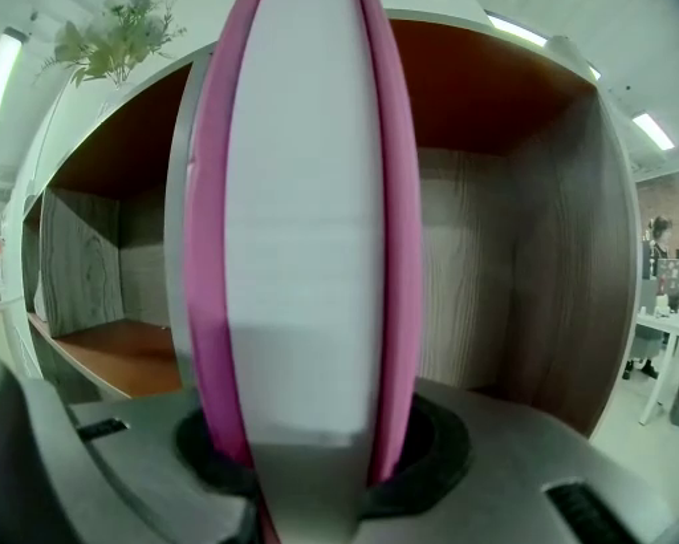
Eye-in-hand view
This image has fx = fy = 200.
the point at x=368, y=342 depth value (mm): 62
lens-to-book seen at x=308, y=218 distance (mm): 58
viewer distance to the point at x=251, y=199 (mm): 57
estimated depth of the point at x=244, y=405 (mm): 64
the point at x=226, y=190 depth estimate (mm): 57
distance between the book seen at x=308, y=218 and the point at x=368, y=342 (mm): 43
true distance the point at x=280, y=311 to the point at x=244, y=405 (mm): 43
